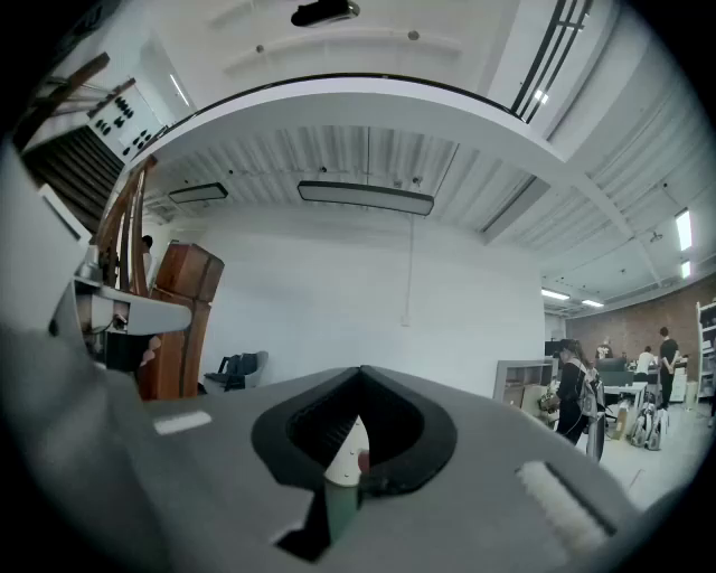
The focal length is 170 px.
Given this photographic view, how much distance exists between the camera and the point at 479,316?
1.566m

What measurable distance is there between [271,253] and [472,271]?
230.9cm

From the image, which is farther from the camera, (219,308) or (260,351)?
(219,308)

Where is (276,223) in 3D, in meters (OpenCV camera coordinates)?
(-1.060, -0.755, 1.914)

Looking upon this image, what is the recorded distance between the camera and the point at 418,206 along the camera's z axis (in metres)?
1.281

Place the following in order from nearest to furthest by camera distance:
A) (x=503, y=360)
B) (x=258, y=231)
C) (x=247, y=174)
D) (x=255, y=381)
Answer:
(x=255, y=381)
(x=503, y=360)
(x=247, y=174)
(x=258, y=231)

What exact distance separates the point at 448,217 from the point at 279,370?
2454 mm

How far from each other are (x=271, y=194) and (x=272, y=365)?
200.0 cm

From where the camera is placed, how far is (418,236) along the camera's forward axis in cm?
183.6

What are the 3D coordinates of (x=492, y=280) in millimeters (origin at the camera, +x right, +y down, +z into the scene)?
(1529, -39, 1682)

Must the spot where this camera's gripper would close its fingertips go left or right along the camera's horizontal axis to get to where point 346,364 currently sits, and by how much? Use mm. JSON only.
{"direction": "left", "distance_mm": 135}

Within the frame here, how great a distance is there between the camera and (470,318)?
156.1 cm

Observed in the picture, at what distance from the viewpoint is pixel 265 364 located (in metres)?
1.439

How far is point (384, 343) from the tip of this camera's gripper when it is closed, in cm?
150.2

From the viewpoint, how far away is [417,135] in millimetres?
1000

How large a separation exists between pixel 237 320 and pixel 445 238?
2522mm

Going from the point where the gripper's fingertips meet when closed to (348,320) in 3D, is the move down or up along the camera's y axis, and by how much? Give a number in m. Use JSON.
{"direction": "down", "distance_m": 0.297}

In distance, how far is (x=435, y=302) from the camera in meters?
1.615

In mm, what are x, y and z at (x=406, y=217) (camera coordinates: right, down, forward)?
(539, -793, 1915)

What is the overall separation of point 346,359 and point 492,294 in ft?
5.680

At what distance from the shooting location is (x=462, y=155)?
1035 millimetres

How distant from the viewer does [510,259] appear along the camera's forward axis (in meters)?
1.765

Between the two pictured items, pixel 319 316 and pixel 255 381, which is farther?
pixel 319 316

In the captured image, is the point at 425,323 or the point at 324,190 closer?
the point at 324,190

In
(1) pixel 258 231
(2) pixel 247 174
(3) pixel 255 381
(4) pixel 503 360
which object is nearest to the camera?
(3) pixel 255 381

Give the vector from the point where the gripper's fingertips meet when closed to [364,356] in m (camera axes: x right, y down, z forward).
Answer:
(0.029, 0.614, 1.365)

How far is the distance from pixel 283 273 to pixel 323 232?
0.646 m
